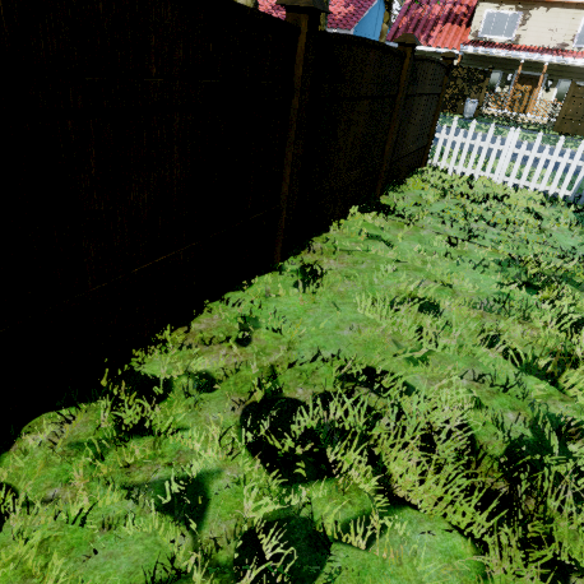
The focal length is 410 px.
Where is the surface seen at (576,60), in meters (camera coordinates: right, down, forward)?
(14.63, -11.94, 20.13)

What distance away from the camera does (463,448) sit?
7.52 feet

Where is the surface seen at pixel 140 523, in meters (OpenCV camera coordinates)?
(-0.65, 0.98, 1.81)

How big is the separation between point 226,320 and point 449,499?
1.85 meters

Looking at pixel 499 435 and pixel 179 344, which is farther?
pixel 179 344

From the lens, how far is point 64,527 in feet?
5.78

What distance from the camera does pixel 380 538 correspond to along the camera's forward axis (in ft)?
6.13

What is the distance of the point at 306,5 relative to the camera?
283 cm

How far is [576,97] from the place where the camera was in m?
19.3

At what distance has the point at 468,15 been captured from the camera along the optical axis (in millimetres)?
24950

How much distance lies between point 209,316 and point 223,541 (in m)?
1.63

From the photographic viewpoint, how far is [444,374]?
9.26ft

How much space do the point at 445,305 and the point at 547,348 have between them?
0.85 meters

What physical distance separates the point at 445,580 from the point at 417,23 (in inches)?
1250

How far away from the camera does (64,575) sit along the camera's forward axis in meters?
1.58

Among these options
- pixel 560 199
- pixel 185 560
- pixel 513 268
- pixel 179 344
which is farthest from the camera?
pixel 560 199

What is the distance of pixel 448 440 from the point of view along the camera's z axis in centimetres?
227

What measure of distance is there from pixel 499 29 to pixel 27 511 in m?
29.5

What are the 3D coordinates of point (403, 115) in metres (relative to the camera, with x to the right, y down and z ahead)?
(1.75, -2.80, 6.26)

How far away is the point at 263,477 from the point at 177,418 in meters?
0.53

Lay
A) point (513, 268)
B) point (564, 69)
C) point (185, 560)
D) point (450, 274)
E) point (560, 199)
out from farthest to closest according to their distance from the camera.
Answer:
1. point (564, 69)
2. point (560, 199)
3. point (513, 268)
4. point (450, 274)
5. point (185, 560)

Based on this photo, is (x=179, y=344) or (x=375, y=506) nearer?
(x=375, y=506)
